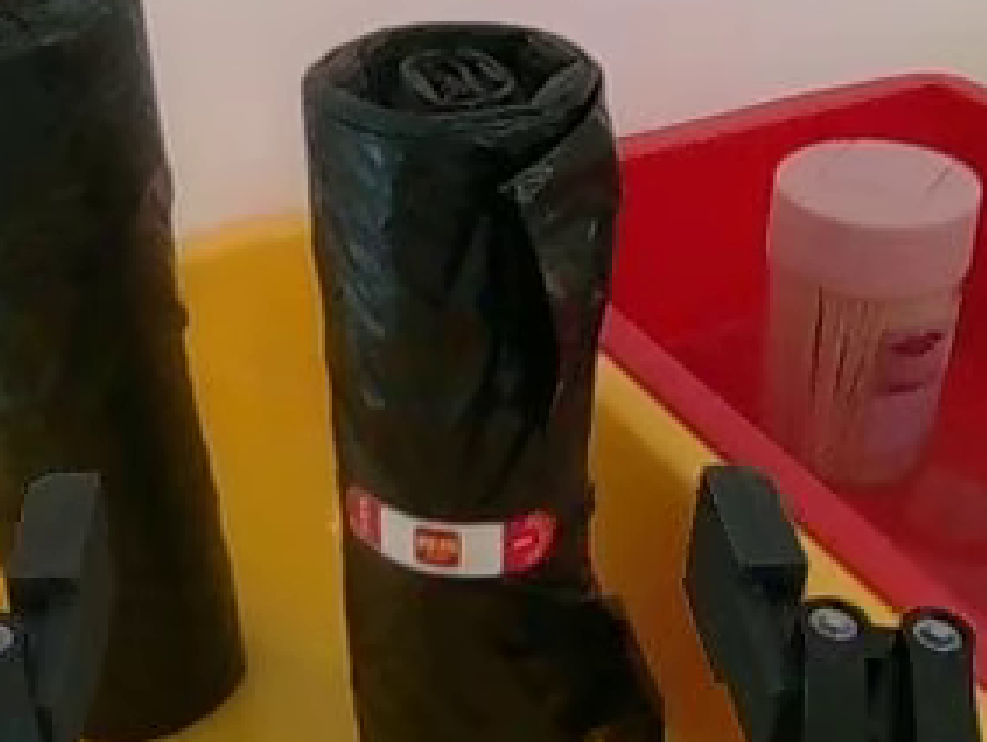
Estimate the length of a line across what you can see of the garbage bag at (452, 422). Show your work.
Physical size ≈ 4.5 cm
Endpoints: (332, 433), (594, 411)
Size in the image = √((594 - 332)² + (433 - 411)²) = 263 px
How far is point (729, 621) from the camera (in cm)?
16.2
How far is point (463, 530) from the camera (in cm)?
23.5
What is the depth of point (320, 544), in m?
0.381
